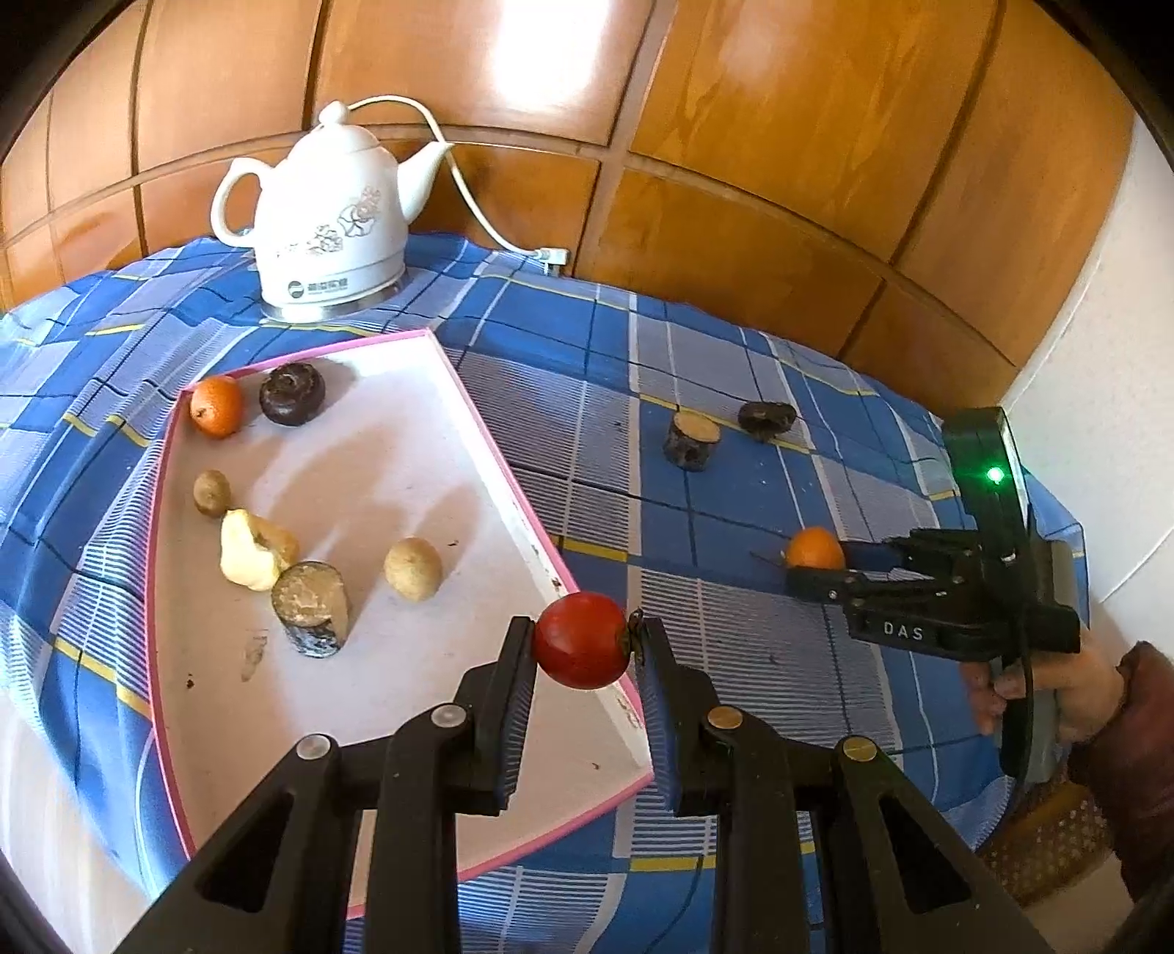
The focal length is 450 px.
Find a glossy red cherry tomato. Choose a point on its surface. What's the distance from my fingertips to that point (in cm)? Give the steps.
Where the fingertips would meet: pixel (582, 629), depth ≈ 13.1 cm
Glossy red cherry tomato: pixel (580, 634), depth ≈ 10.6 cm
Ahead = object depth - fingertip depth = 10.6 - 13.1 = -2.5 cm
Right of the fingertips ≈ 0.0 cm
Down from the fingertips ≈ -0.5 cm
Straight-line distance = √(ahead² + right² + down²) = √((-2.5)² + 0.0² + (-0.5)²) = 2.5 cm
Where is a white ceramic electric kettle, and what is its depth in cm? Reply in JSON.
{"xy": [328, 236], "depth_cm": 27.0}
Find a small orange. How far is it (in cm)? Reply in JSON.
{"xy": [218, 402], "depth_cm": 20.0}
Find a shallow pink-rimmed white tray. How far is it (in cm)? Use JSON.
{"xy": [397, 455], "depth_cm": 24.4}
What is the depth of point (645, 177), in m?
0.400
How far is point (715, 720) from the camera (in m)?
0.073
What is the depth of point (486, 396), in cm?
29.8
